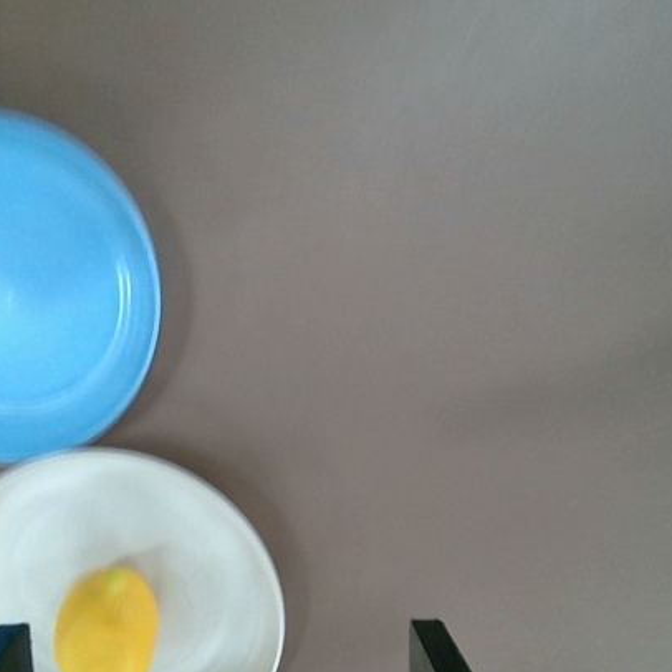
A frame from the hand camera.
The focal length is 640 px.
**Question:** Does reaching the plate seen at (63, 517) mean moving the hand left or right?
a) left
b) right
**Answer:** a) left

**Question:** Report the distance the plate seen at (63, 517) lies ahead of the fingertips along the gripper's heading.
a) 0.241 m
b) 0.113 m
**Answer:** a) 0.241 m

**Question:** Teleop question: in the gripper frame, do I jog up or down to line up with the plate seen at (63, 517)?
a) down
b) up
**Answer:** a) down

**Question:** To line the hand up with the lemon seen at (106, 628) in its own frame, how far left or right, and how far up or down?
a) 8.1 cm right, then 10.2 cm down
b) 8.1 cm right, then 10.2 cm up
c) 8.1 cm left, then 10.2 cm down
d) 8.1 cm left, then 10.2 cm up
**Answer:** c) 8.1 cm left, then 10.2 cm down

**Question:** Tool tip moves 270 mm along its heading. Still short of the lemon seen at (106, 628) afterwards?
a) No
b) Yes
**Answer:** a) No

